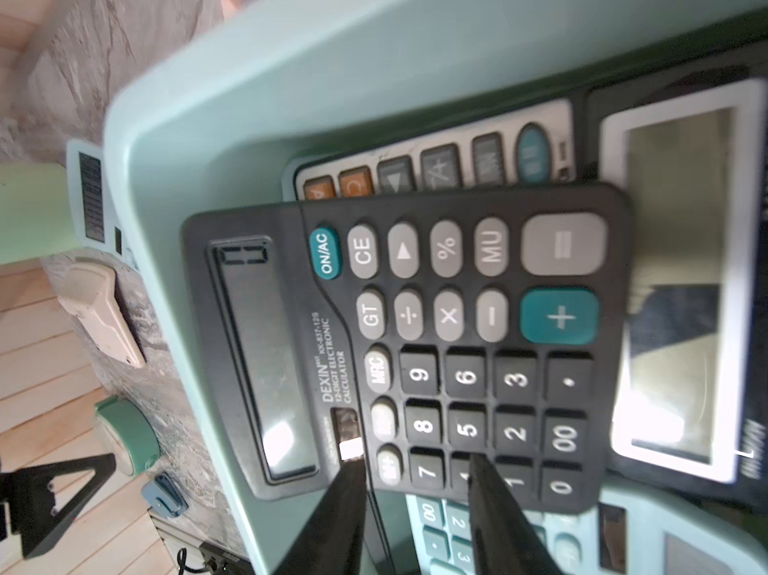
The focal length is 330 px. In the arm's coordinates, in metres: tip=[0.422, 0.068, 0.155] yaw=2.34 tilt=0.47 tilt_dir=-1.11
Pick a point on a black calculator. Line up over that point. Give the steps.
Black calculator: pixel (452, 345)
Where the gripper would land: (460, 408)
Gap right in the image ≈ -0.005 m
Gap up in the image ≈ 0.023 m
Image right, in the arm's axes = (cos(yaw), sin(yaw)) = (cos(2.34), sin(2.34)) = (-0.696, 0.718)
Image up, in the arm's axes = (-sin(yaw), cos(yaw)) = (-0.718, -0.696)
Move = gap right * image right + gap up * image up = -0.005 * (-0.696, 0.718) + 0.023 * (-0.718, -0.696) = (-0.013, -0.020) m
New position = tip + move = (0.422, 0.068) + (-0.013, -0.020) = (0.409, 0.048) m
Length of the move = sqrt((-0.013)^2 + (-0.020)^2) = 0.024 m
Lined up already (within 0.02 m)? 0.024 >= 0.02, so no
